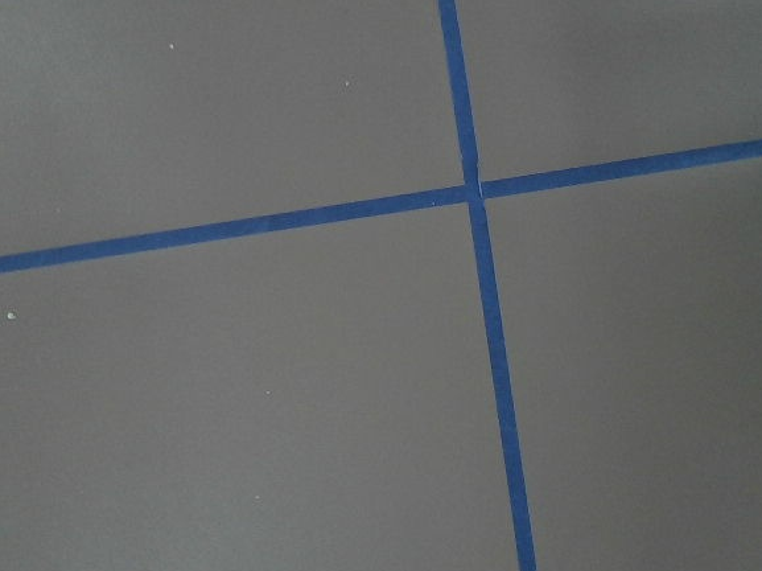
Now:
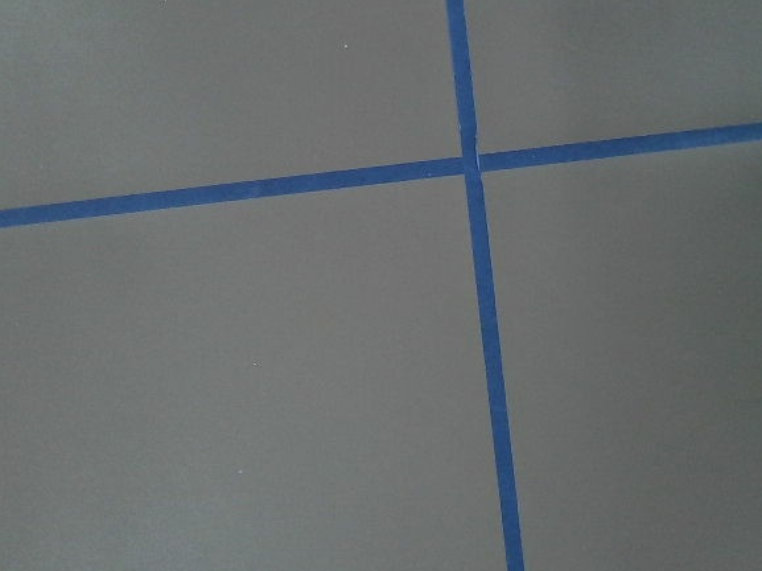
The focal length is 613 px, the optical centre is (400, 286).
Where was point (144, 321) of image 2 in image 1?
[161, 356]
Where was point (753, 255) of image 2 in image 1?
[757, 271]
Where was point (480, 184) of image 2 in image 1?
[483, 211]
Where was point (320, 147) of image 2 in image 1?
[325, 181]
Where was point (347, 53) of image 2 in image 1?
[349, 88]
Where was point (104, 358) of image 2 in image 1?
[124, 393]
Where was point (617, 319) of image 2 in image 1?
[624, 338]
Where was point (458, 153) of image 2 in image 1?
[461, 182]
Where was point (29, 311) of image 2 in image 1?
[51, 349]
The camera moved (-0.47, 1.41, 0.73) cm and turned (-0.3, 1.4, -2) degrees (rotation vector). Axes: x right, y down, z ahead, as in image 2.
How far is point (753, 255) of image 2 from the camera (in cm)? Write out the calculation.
Match in image 1: (757, 271)
Lens distortion: small
Without the rotation = (757, 271) rotated by (0.3, -1.4, 2) degrees = (738, 280)
Disparity in y = 280 - 255 = 25 px
Pixels from centre = 280 - 286 = -6 px
Depth = (focal length * move down - pixels from centre * move ahead) / disparity = (613 * 1.41 - (-6) * 0.73) / 25 = (864.33 - (-4.38)) / 25 = 868.71 / 25 = 34.7 cm
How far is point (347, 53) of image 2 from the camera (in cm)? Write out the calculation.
Match in image 1: (349, 88)
Lens distortion: small
Without the rotation = (349, 88) rotated by (0.3, -1.4, 2) degrees = (341, 82)
Disparity in y = 82 - 53 = 29 px
Pixels from centre = 82 - 286 = -204 px
Depth = (focal length * move down - pixels from centre * move ahead) / disparity = (613 * 1.41 - (-204) * 0.73) / 29 = (864.33 - (-148.92)) / 29 = 1013.25 / 29 = 34.9 cm
